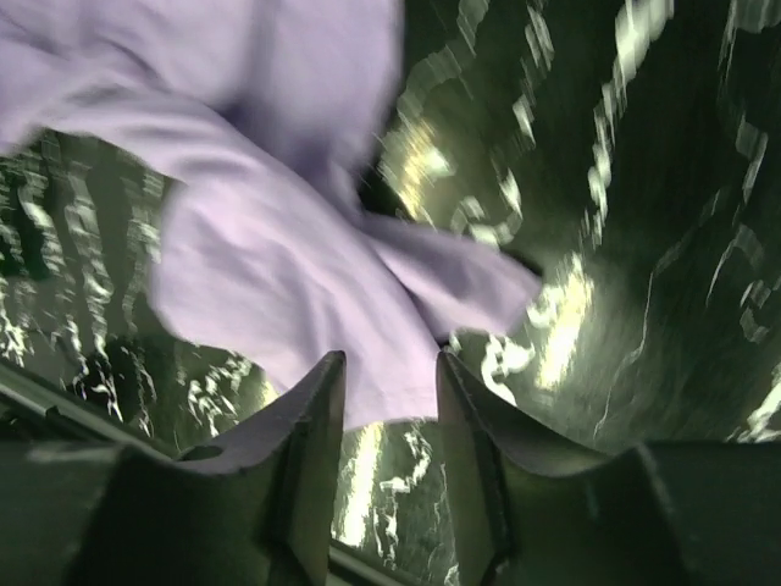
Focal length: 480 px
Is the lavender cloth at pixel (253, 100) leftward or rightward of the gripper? left
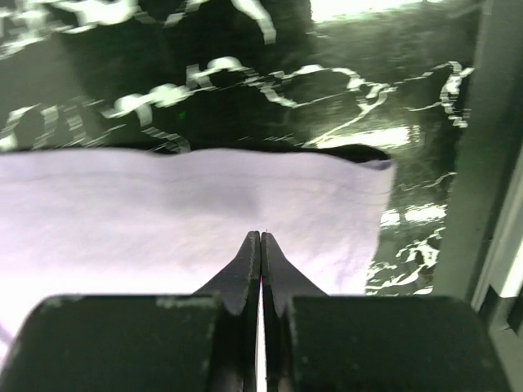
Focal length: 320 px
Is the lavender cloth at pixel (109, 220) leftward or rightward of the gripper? left
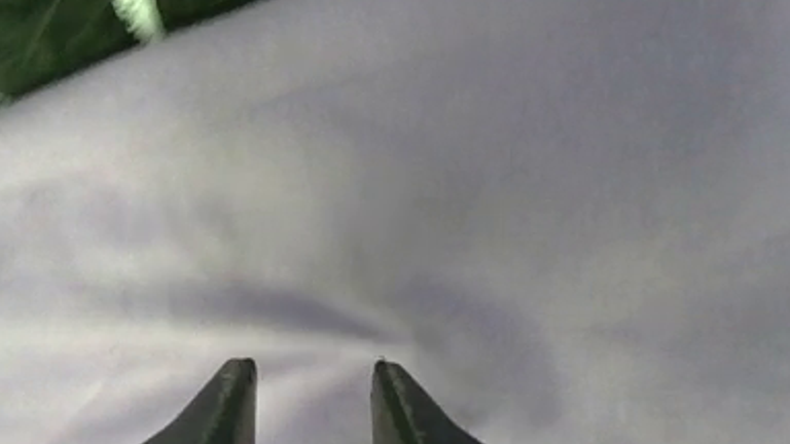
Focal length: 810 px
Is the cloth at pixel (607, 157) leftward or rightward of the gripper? right
